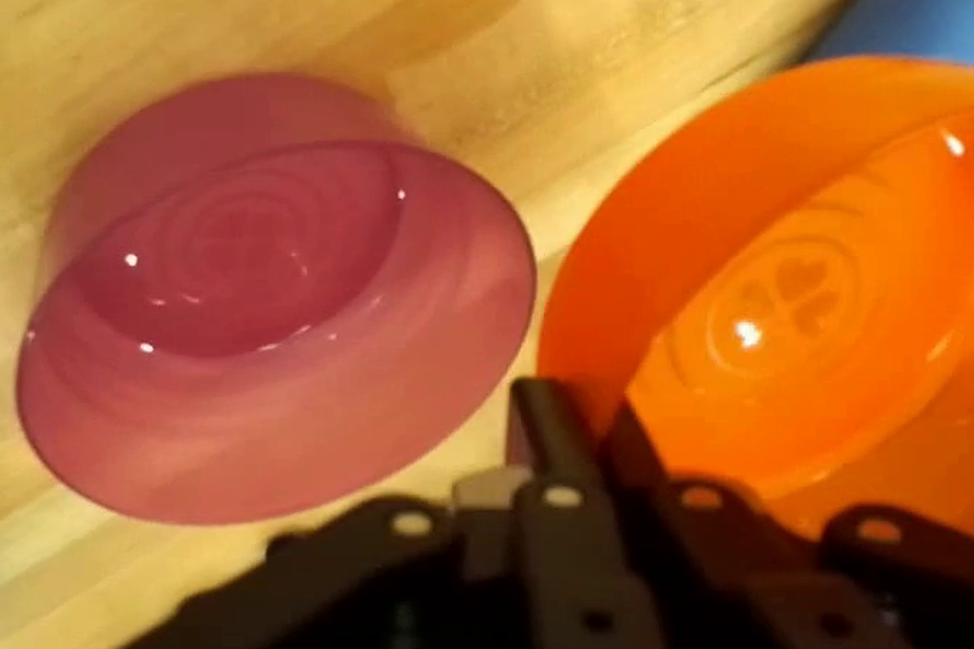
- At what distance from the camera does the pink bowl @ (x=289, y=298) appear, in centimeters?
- Maybe 28.3cm.
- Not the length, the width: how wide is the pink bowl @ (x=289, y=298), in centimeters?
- Roughly 11.4cm.
